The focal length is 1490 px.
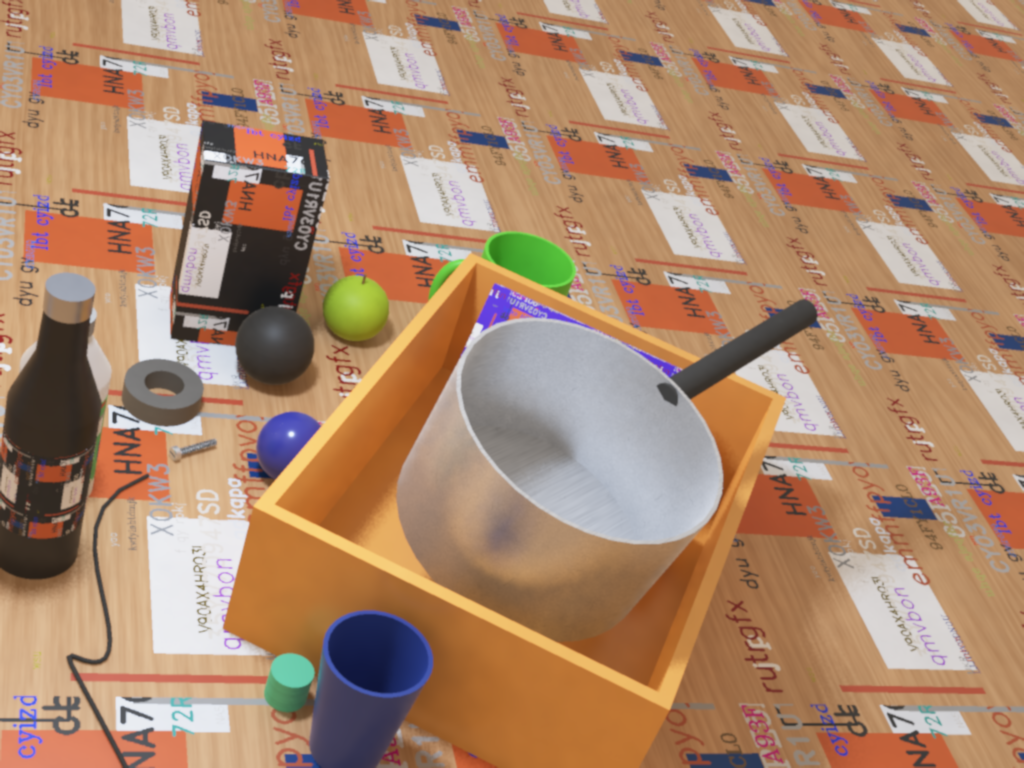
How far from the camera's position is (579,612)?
3.253ft

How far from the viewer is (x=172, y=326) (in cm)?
127.7

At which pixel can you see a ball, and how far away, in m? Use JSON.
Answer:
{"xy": [274, 345], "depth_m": 1.231}

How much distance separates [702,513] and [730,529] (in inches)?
3.78

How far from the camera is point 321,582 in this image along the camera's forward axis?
99.4cm

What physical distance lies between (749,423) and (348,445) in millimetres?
362

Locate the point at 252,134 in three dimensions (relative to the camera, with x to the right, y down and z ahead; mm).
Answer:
(-214, -206, 1230)

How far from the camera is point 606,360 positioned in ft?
3.58

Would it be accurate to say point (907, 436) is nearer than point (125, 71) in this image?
Yes

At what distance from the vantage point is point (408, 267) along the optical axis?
1.48 metres

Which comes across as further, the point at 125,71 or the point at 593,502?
the point at 125,71

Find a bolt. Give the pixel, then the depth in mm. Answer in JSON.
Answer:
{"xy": [178, 451], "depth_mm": 1163}

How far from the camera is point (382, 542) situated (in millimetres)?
1160

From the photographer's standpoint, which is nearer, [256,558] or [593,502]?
[256,558]

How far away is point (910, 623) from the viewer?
1.27 metres

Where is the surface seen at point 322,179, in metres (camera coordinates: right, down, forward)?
(-0.154, -0.166, 1.210)

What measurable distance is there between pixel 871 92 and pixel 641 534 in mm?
1300

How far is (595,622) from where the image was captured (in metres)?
1.01

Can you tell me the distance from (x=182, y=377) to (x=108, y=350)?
0.08 meters
